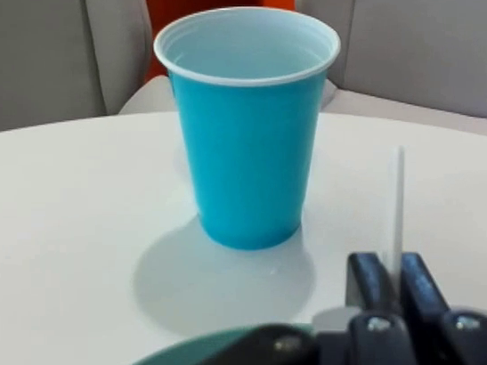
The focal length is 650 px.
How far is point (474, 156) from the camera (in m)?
0.47
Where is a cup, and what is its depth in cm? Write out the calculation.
Position in the image: (245, 57)
Edges: (205, 230), (255, 7)
Span in pixels = √((255 - 205)² + (230 - 7)²) = 229 px
Physical span ≈ 13.1 cm
Distance = focal length · physical span / span in pixels = 650 · 13.1 / 229 = 37.2 cm
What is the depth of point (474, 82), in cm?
114.5
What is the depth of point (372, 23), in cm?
115.1
